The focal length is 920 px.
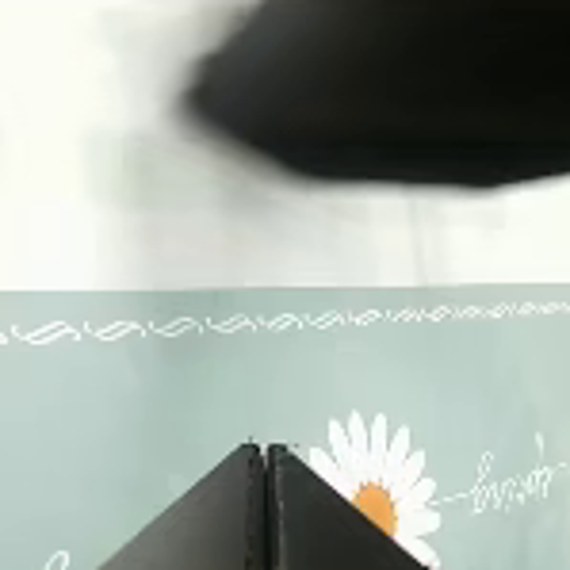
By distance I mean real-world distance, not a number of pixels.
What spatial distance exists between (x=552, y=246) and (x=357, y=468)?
0.279 metres

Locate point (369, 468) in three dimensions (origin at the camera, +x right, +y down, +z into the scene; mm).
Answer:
(47, 102, 506)

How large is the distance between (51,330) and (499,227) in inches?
14.15

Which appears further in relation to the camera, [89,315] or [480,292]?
[480,292]

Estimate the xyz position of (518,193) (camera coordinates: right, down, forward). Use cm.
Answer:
(16.8, -6.6, 67.0)

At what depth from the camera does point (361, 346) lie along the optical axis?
52.2 cm

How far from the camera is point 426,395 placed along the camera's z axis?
553 millimetres

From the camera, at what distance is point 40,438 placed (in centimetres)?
37.5

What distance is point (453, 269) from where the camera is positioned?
597mm

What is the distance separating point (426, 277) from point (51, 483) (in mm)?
286

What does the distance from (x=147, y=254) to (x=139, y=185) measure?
1.31 inches

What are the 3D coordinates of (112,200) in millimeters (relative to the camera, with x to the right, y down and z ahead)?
(-79, -39, 426)

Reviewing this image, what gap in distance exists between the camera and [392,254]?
55.7 centimetres

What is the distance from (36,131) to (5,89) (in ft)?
0.070

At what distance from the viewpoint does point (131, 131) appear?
17.36 inches

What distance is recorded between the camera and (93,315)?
0.406 meters

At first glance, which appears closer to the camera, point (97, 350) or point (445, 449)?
point (97, 350)

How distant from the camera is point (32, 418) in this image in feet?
1.229

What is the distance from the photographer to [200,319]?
17.59 inches

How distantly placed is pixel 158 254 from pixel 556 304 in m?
0.354
